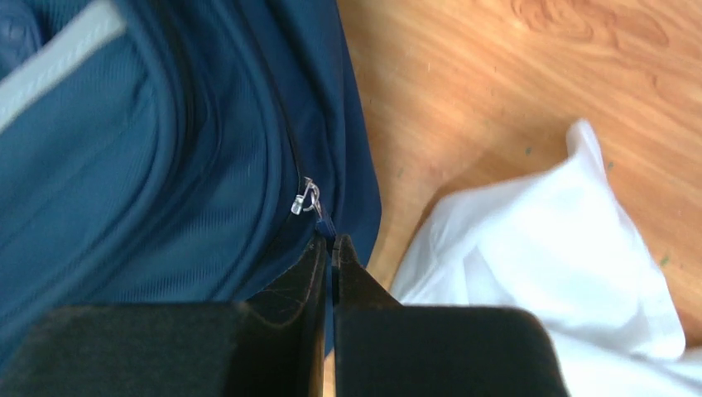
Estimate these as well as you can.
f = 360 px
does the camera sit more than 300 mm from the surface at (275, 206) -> No.
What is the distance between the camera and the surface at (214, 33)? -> Approximately 140 mm.
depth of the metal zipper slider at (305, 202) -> Approximately 153 mm.
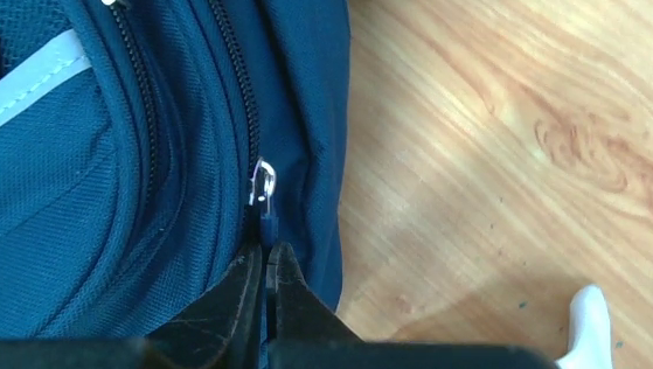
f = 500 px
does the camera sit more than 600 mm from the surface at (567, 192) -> No.
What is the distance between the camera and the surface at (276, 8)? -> Approximately 144 mm.
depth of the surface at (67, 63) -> Approximately 112 mm.
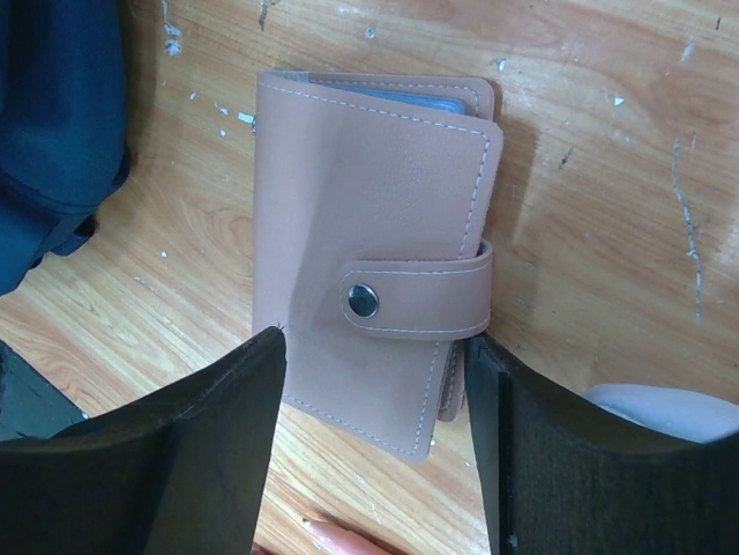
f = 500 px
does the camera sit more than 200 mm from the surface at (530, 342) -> No.
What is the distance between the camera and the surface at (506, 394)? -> Approximately 94 mm.
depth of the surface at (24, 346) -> Approximately 314 mm.
